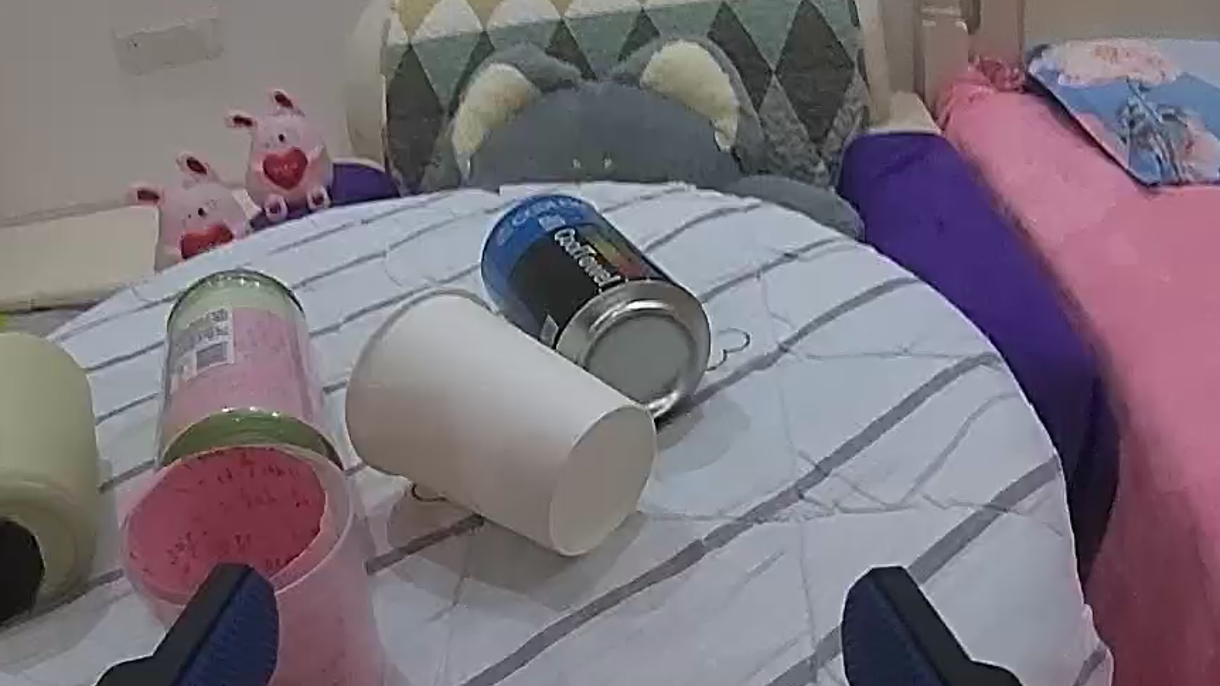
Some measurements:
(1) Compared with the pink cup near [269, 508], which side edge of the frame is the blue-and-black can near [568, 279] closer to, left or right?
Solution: right
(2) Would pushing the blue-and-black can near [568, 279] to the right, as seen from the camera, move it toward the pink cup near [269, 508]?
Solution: no
